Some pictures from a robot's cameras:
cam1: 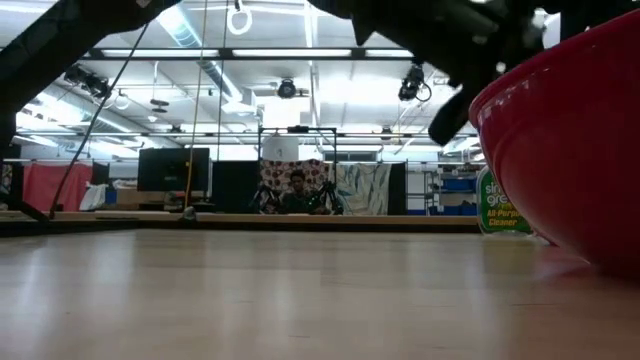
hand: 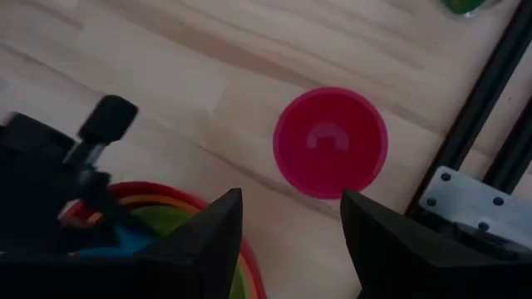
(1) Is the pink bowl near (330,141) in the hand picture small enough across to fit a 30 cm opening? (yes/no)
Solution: Yes
